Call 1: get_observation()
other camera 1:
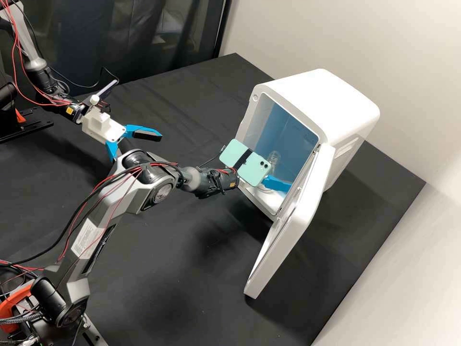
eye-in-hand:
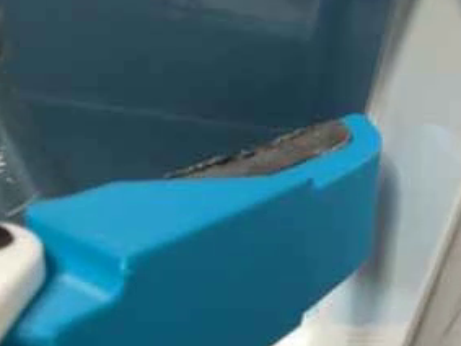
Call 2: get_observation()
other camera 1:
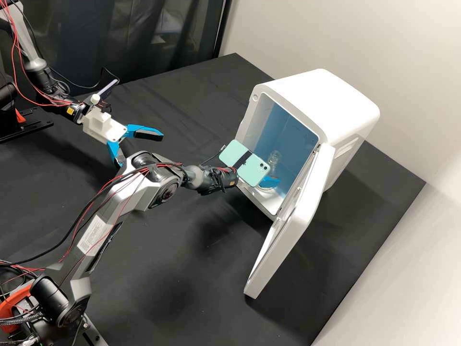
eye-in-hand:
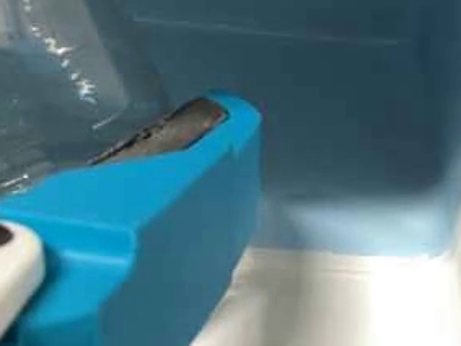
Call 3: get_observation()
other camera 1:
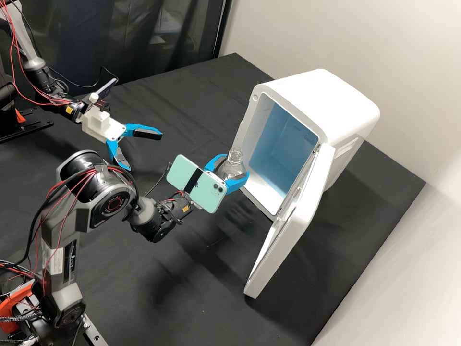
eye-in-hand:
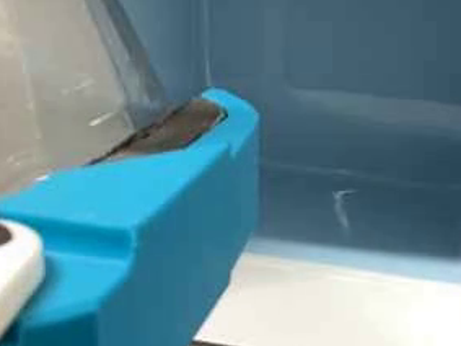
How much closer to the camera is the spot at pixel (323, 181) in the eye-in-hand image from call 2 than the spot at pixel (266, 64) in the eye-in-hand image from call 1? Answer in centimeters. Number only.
9.4
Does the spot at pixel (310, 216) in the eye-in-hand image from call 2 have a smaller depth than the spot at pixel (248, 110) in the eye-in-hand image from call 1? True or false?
true
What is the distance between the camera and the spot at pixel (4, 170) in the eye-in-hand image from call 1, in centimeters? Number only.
18.9
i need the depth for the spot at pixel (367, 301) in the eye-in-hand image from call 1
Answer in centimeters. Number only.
18.6
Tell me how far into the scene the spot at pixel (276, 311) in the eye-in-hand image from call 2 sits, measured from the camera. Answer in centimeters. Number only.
20.5
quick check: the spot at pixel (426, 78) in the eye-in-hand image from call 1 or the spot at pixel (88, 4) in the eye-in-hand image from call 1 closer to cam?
spot at pixel (426, 78) in the eye-in-hand image from call 1
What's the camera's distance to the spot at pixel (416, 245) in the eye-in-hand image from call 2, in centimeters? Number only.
22.1
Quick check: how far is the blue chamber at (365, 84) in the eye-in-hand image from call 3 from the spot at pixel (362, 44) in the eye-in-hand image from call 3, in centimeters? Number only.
2.6
